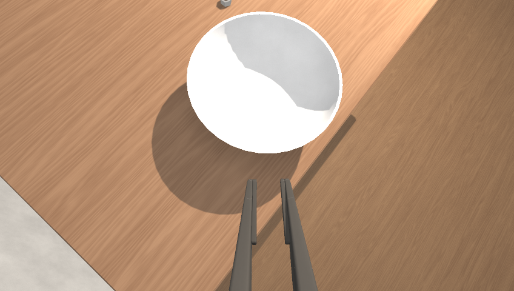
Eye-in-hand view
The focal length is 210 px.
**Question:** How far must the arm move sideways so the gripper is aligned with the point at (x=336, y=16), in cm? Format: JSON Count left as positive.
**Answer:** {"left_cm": -9.9}

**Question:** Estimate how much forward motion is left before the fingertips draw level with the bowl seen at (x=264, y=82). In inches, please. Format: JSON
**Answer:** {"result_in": 6.0}

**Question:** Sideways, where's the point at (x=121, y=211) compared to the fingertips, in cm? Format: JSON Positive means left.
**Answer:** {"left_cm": 14.5}

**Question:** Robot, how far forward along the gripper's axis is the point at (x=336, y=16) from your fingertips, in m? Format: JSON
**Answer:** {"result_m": 0.249}

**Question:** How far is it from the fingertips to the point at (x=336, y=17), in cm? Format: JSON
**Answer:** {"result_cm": 26.7}

